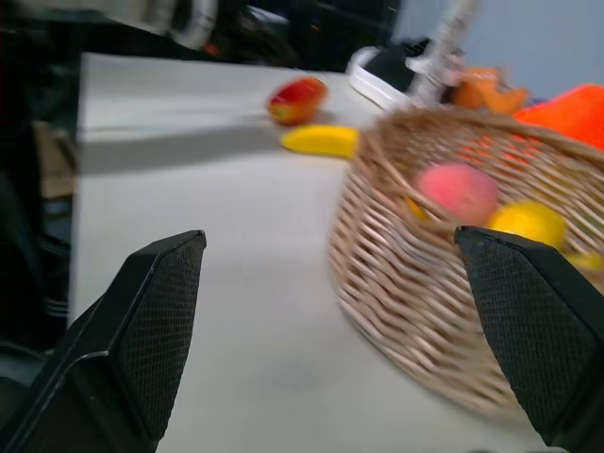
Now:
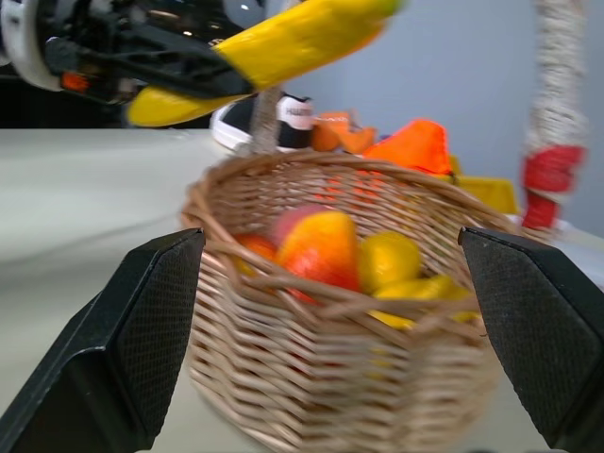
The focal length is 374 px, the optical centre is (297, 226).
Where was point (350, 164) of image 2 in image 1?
[507, 128]
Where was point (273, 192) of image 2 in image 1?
[421, 146]
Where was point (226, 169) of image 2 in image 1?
[390, 121]
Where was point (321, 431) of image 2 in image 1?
[455, 362]
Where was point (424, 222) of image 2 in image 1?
[577, 198]
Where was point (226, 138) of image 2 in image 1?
[363, 85]
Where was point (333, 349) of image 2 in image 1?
hidden
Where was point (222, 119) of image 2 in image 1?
[363, 66]
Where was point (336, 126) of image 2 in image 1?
[483, 84]
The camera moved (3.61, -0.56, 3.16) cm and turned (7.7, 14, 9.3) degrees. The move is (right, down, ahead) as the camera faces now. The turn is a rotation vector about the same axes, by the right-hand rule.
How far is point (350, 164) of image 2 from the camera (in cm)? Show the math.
In image 1: (507, 128)
Lens distortion: small
Without the rotation = (507, 128) rotated by (-7.7, -14, -9.3) degrees = (384, 165)
Disparity in x = 384 - 350 = 34 px
Pixels from centre = 384 - 297 = 87 px
Depth = (focal length · move right - pixels from centre · move ahead) / disparity = (374 · 3.61 - 87 · 3.16) / 34 = (1350.14 - 274.92) / 34 = 1075.22 / 34 = 31.6 cm
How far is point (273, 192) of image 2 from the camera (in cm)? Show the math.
In image 1: (421, 146)
Lens distortion: small
Without the rotation = (421, 146) rotated by (-7.7, -14, -9.3) degrees = (315, 189)
Disparity in x = 315 - 273 = 42 px
Pixels from centre = 315 - 297 = 18 px
Depth = (focal length · move right - pixels from centre · move ahead) / disparity = (374 · 3.61 - 18 · 3.16) / 42 = (1350.14 - 56.88) / 42 = 1293.26 / 42 = 30.8 cm
